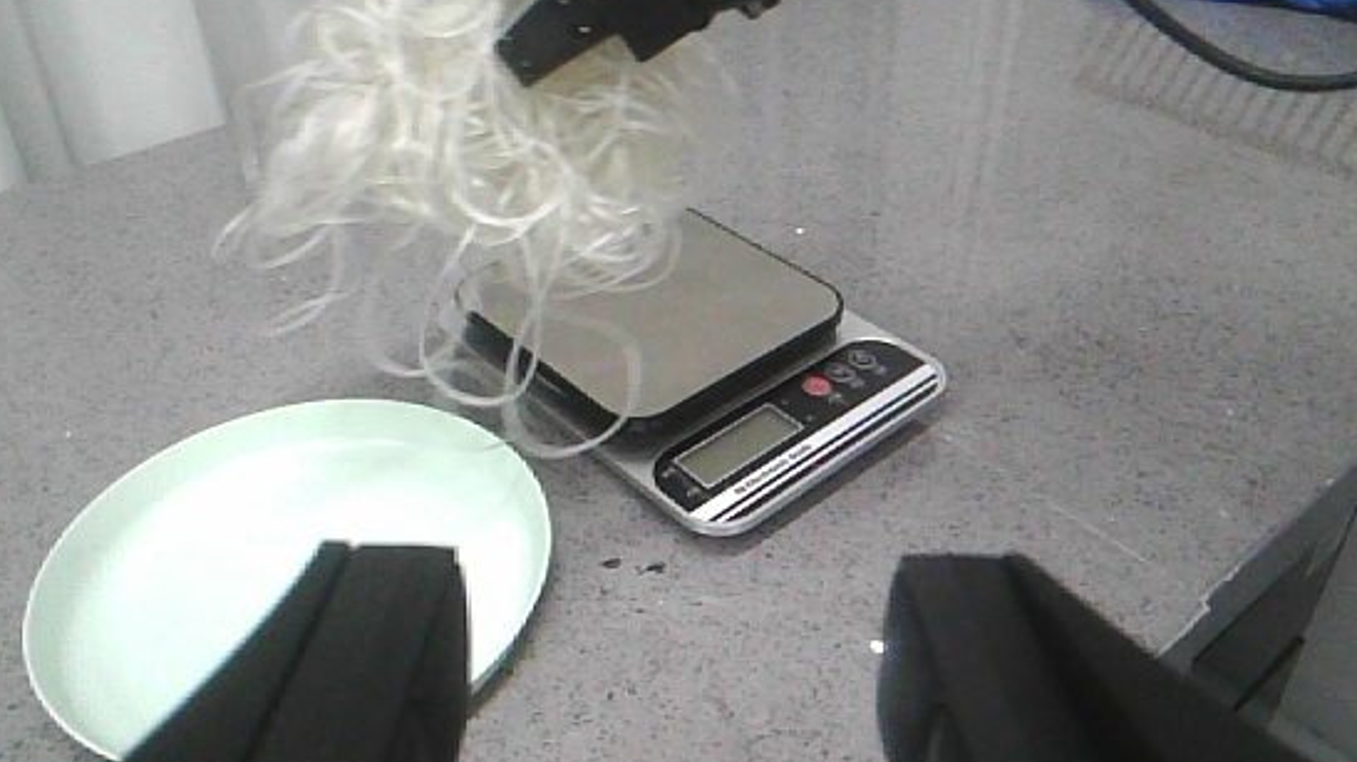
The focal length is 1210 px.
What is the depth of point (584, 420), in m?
0.499
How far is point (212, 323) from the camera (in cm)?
60.7
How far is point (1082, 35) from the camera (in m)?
0.882
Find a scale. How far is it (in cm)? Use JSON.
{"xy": [767, 388], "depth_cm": 51.8}
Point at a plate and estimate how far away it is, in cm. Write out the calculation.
Position in the image: (162, 577)
Opposite edges: (26, 617), (546, 513)
Size in pixels = √((546 − 26)² + (617 − 513)²) = 530 px
True size ≈ 18.2 cm
Distance from the camera = focal length × true size / size in pixels = 1210 × 18.2 / 530 = 41.6 cm
